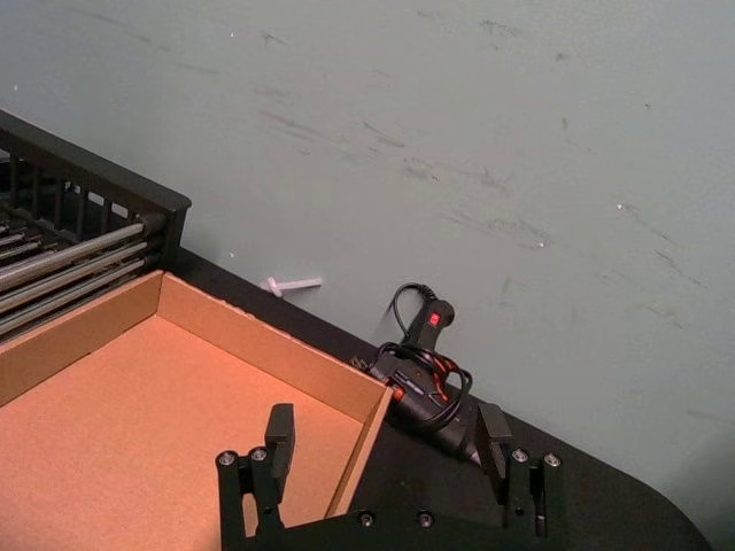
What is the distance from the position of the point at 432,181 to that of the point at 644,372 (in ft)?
0.786

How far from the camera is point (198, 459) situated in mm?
265

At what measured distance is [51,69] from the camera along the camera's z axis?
45.8 centimetres

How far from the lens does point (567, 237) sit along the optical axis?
35.8 cm

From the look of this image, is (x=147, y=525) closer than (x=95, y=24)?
Yes

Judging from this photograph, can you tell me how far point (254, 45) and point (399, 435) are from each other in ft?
1.128

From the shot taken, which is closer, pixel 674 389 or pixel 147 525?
pixel 147 525

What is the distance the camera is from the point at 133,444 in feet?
0.846

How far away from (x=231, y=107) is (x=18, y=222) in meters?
0.205

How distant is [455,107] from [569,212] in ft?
0.398

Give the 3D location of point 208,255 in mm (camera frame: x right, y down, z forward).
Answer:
(-170, -28, 474)

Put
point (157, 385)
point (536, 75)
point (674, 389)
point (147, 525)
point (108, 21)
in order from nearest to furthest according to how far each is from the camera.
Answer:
point (147, 525), point (157, 385), point (536, 75), point (674, 389), point (108, 21)

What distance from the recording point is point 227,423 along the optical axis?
295mm

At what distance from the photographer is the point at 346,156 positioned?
0.392m

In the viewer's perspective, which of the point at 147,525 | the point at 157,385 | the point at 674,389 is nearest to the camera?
the point at 147,525

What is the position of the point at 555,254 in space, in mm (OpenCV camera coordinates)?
(150, -23, 366)

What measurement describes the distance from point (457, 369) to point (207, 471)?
0.652 feet

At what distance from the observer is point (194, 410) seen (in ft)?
0.965

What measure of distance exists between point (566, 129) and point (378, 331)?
238mm

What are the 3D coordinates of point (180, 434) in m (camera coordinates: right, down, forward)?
(-0.116, 0.093, 0.275)

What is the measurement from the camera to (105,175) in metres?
0.348

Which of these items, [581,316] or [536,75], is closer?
[536,75]

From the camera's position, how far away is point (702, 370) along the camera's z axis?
1.187ft
